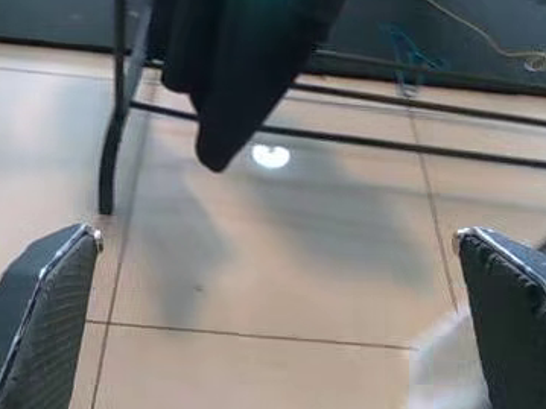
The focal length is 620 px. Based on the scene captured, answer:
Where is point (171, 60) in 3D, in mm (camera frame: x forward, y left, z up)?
(874, 146, 207)

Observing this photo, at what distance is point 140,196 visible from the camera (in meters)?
1.047

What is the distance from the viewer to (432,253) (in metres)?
1.044

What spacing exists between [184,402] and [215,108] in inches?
15.77

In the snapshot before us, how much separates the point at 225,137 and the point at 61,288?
799mm

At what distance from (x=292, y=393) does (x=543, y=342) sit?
82.1cm

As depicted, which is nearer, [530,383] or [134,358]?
[530,383]

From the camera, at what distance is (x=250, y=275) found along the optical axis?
97.2 cm

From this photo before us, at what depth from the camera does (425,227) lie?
107.5 cm

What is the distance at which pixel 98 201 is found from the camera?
1031mm

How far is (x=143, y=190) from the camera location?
1.055 meters

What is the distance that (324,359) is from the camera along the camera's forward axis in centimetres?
90.2

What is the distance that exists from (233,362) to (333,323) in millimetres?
161

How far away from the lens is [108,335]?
88.8cm

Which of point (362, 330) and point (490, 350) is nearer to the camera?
point (490, 350)

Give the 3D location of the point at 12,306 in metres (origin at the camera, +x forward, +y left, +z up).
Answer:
(0.079, 0.033, -0.013)

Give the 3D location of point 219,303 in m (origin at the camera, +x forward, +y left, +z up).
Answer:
(0.937, 0.080, -0.147)

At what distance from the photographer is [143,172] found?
3.539ft

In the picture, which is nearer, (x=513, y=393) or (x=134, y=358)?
(x=513, y=393)

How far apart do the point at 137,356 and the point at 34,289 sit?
0.836m
